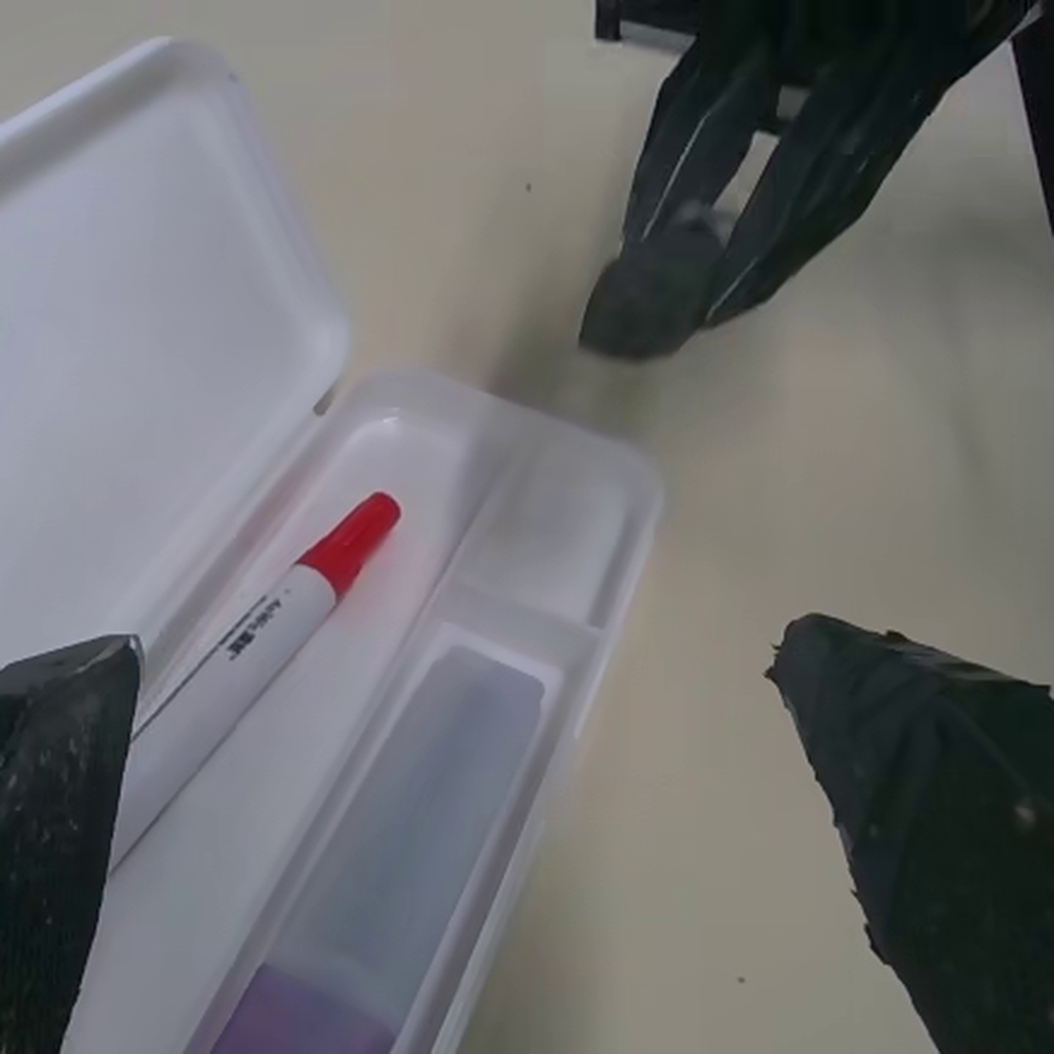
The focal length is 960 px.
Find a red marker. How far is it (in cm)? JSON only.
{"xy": [201, 712], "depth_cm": 19.8}
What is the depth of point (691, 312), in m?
0.155
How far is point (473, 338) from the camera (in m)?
0.288
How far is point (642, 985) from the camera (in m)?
0.177
